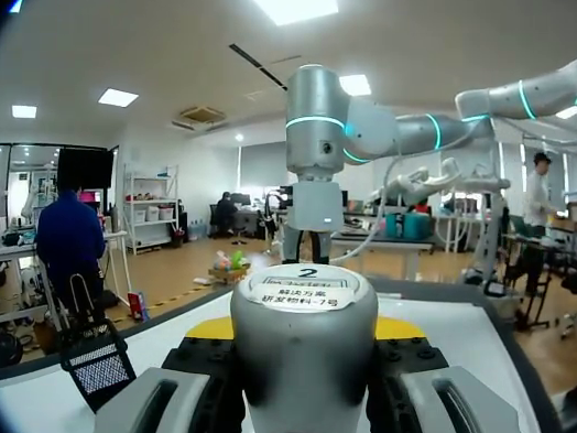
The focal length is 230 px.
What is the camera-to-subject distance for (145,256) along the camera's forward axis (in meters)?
3.593

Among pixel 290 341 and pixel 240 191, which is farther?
pixel 240 191

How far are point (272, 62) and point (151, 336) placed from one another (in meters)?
2.856

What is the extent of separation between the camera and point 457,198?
3.785m

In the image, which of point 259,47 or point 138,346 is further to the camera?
point 259,47

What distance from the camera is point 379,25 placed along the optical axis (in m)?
1.500

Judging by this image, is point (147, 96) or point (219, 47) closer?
point (219, 47)

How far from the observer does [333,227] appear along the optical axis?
0.347m

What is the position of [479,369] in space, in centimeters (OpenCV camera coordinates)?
(26.3, 22.0, 18.9)

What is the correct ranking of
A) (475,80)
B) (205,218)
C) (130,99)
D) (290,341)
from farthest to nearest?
1. (205,218)
2. (130,99)
3. (475,80)
4. (290,341)

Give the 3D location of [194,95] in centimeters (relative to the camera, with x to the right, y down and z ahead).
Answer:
(-149.5, -186.0, 305.5)

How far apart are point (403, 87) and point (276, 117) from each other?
7.663 feet

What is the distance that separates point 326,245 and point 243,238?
203.91 inches

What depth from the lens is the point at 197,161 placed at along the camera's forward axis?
5.104 m

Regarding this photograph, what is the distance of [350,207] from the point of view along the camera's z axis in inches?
189.65

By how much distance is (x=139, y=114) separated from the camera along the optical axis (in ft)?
10.941

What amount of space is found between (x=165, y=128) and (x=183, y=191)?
1486 mm

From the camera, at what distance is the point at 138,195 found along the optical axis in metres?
3.919

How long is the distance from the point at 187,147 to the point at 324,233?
531.1cm

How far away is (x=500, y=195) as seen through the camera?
1377 millimetres

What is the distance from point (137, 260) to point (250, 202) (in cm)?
305.0

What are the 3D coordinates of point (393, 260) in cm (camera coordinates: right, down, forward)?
(162.1, 68.9, 331.3)

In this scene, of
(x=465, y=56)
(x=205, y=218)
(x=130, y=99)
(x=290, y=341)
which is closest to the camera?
(x=290, y=341)
